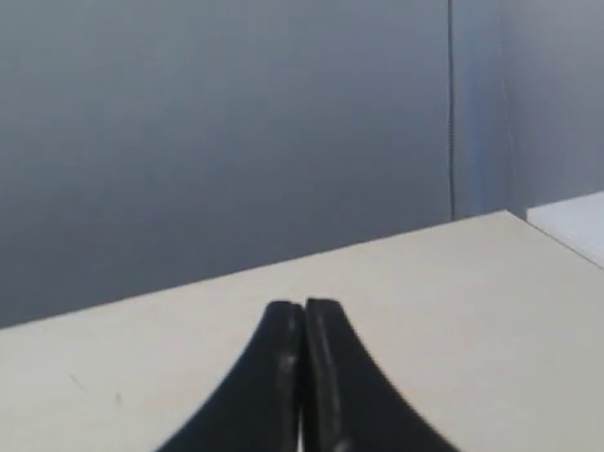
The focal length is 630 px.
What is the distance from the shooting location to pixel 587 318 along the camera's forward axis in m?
0.535

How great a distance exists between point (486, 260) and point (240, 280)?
26.1cm

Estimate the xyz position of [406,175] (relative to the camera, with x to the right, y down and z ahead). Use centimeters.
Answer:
(15.5, -7.5, 93.9)

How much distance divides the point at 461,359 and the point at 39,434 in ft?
1.093

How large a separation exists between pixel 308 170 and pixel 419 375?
460 mm

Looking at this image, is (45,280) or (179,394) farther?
(45,280)

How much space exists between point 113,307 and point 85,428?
0.199 m

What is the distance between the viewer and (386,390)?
3.44 inches

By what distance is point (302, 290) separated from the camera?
0.656m

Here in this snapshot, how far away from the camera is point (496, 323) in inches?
21.59

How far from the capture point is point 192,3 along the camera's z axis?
80.0 centimetres

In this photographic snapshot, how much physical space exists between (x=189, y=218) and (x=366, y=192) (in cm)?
26.0

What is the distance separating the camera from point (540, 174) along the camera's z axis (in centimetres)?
95.6

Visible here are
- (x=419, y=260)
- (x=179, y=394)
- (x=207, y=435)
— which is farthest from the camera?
(x=419, y=260)

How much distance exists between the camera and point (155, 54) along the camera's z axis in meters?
0.818

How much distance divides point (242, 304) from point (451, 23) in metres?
0.505

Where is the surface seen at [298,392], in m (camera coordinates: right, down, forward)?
(-0.001, 0.024, 0.093)

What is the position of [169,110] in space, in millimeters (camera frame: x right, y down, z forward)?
(-179, -156, 847)

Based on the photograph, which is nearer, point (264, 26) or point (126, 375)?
point (126, 375)

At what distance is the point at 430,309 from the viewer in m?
0.584

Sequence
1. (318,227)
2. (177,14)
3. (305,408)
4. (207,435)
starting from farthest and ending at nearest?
(318,227) → (177,14) → (305,408) → (207,435)

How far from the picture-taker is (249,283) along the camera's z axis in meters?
0.691

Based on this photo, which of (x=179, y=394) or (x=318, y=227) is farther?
(x=318, y=227)
